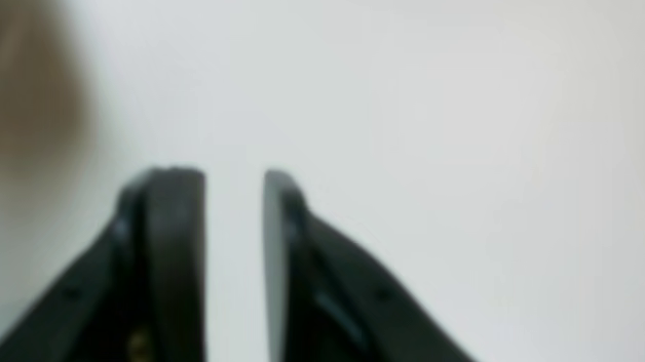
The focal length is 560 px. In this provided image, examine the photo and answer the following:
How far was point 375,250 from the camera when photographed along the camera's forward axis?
21.9 cm

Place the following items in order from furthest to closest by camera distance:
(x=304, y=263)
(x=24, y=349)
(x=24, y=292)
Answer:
1. (x=24, y=292)
2. (x=304, y=263)
3. (x=24, y=349)

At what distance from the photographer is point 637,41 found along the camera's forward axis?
9.70 inches

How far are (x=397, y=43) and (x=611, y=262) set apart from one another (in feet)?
0.387

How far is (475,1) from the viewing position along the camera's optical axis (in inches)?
9.31

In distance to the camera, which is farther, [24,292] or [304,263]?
[24,292]

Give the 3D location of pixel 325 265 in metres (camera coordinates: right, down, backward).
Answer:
(0.000, 0.014, -0.091)

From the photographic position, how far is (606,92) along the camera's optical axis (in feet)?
0.794

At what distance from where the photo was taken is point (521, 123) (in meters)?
0.235

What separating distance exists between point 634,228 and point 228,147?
160 millimetres

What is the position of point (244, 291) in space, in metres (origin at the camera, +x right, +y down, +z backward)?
(-0.030, 0.042, -0.208)

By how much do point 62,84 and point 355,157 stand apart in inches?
4.48

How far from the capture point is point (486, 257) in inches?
8.92

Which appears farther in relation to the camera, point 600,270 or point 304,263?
point 600,270

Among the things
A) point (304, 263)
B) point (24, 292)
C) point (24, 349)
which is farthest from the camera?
point (24, 292)

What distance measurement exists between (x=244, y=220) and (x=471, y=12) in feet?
0.386

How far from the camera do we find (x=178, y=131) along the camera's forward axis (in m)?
0.210

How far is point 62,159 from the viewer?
200mm

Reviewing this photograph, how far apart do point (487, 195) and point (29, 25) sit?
0.184 m

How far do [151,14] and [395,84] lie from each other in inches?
3.78

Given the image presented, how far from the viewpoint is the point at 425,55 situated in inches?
9.09

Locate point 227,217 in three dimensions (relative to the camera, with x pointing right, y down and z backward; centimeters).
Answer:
(-3.6, 1.4, -21.0)
